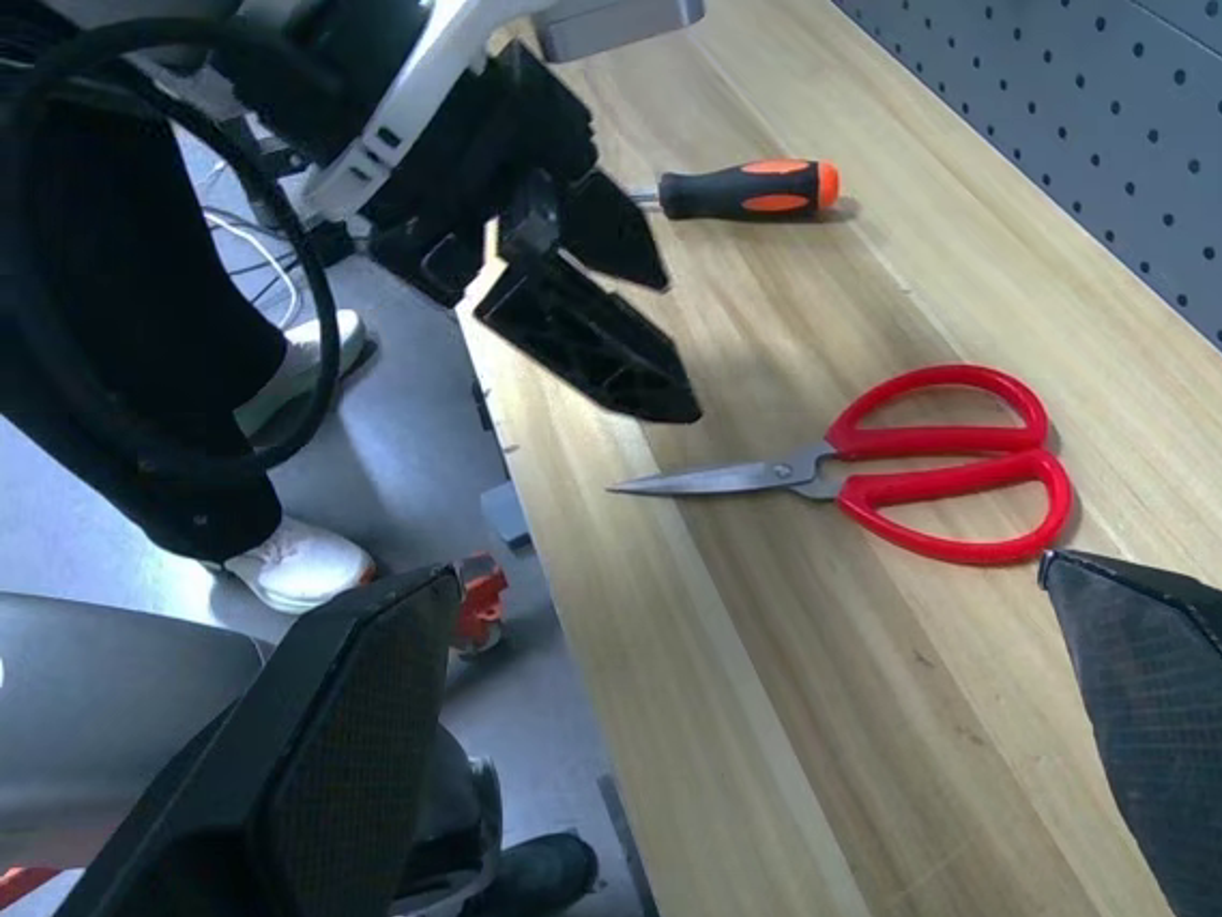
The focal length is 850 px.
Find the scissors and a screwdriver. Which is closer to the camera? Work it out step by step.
Scissors: pixel (1019, 460), depth ≈ 31.1 cm
Screwdriver: pixel (784, 187), depth ≈ 39.9 cm
Depths: 31.1 < 39.9
Closer: scissors
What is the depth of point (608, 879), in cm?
89.4
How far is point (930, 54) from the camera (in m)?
0.47
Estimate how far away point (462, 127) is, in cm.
20.8
